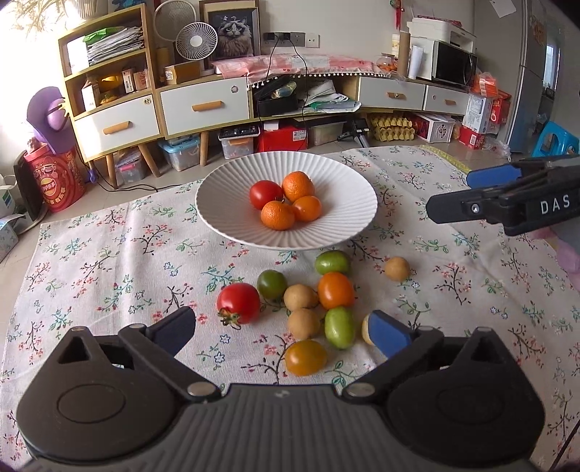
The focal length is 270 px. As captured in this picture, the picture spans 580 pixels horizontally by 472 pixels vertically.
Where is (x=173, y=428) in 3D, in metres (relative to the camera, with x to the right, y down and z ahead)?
(-0.024, 0.039, 0.046)

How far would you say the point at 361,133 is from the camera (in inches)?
47.73

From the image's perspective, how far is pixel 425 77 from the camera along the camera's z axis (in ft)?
3.73

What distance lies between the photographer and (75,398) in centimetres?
4.5

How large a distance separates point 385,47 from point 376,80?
41.1cm

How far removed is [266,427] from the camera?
0.158 feet

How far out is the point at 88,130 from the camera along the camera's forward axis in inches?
32.44

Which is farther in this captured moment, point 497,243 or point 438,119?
point 438,119

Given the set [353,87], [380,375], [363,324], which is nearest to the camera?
[380,375]

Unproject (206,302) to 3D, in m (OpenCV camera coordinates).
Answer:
(-0.071, 0.051, 0.246)

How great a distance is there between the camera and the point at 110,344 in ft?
0.25

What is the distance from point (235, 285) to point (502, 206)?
202 millimetres

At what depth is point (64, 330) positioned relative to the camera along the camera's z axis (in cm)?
20.9

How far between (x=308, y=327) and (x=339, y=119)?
1271 mm

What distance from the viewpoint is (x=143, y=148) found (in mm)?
1007

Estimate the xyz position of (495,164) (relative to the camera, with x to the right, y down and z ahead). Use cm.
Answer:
(141.1, -55.4, 129.5)

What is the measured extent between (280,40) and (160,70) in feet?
1.98

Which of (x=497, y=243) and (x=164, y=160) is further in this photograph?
(x=164, y=160)

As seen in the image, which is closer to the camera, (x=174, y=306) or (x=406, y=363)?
(x=406, y=363)

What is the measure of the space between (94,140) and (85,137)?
0.04 meters

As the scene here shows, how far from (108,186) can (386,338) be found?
4.443ft

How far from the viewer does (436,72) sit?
3.568 feet

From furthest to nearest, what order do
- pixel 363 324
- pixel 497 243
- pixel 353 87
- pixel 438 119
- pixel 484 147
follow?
1. pixel 484 147
2. pixel 438 119
3. pixel 353 87
4. pixel 497 243
5. pixel 363 324
